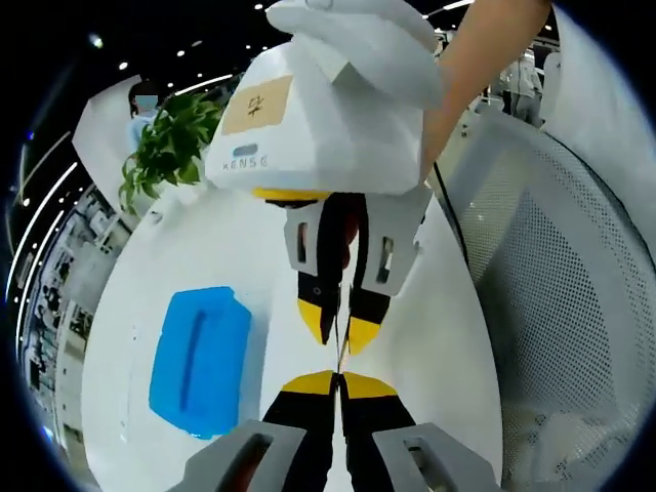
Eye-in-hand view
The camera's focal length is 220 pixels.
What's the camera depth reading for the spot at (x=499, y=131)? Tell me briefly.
Somewhere near 0.166m.
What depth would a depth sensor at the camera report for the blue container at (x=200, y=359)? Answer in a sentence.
It's roughly 0.226m from the lens.
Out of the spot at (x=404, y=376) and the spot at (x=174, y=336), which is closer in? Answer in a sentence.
The spot at (x=404, y=376) is nearer the lens.
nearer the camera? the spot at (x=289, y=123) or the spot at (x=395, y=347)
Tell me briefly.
Looks like the spot at (x=289, y=123).
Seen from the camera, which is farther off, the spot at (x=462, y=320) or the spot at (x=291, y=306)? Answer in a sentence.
It's the spot at (x=291, y=306).
